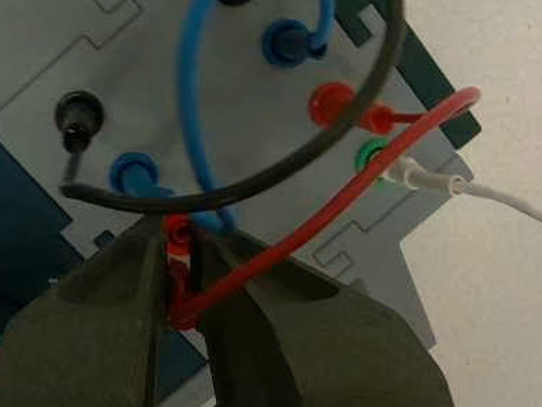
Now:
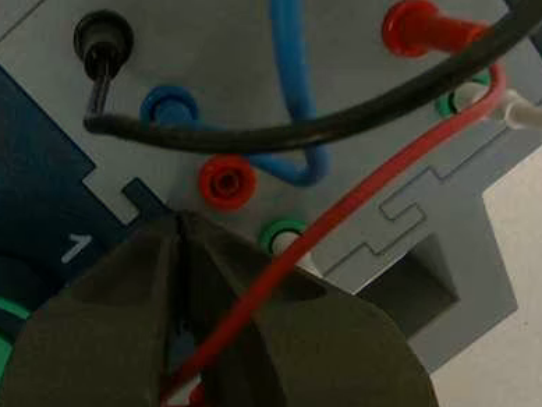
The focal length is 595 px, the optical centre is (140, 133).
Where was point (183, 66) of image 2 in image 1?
[145, 136]
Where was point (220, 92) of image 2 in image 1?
[176, 158]
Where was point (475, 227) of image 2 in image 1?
[395, 272]
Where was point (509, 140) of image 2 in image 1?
[419, 198]
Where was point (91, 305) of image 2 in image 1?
on the gripper
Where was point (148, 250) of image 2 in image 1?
on the gripper
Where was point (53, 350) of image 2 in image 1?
on the gripper
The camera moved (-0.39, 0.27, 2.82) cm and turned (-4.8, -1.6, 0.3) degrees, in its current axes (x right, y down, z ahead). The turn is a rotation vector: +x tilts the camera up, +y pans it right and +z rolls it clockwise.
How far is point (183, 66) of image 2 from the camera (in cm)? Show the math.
Same point in image 1: (145, 136)
Lens distortion: small
Without the rotation = (145, 136) rotated by (4.8, 1.6, -0.3) degrees = (162, 86)
Shift in x = 162 − 183 = -21 px
Pixels from centre = 162 − 140 = 22 px
Depth = (focal length × move right − pixels from centre × move ahead) / shift = (595 × (-0.39) − 22 × 2.82) / (-21) = (-232.05 − 62.04) / (-21) = -294.09 / (-21) = 14.0 cm
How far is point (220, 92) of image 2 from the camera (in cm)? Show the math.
Same point in image 1: (176, 158)
Lens distortion: small
Without the rotation = (176, 158) rotated by (4.8, 1.6, -0.3) degrees = (193, 108)
Shift in x = 193 − 220 = -27 px
Pixels from centre = 193 − 140 = 53 px
Depth = (focal length × move right − pixels from centre × move ahead) / shift = (595 × (-0.39) − 53 × 2.82) / (-27) = (-232.05 − 149.46) / (-27) = -381.51 / (-27) = 14.1 cm
